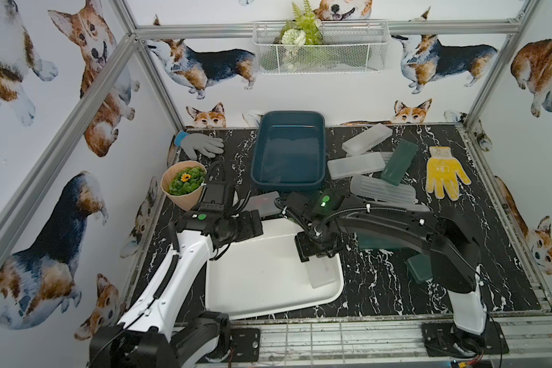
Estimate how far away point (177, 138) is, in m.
1.224
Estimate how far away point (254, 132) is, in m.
1.228
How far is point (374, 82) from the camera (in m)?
1.144
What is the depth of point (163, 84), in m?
1.091
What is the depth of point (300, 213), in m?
0.660
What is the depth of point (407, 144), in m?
1.130
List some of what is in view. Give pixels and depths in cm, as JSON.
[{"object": "teal plastic storage box", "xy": [289, 150], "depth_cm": 115.9}, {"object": "beige pot with green plant", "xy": [179, 178], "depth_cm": 93.2}, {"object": "clear pencil case", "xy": [358, 143], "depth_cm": 113.9}, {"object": "grey work glove", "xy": [193, 143], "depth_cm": 118.5}]
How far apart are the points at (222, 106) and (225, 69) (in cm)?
17.5
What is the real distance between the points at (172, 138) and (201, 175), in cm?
37.2
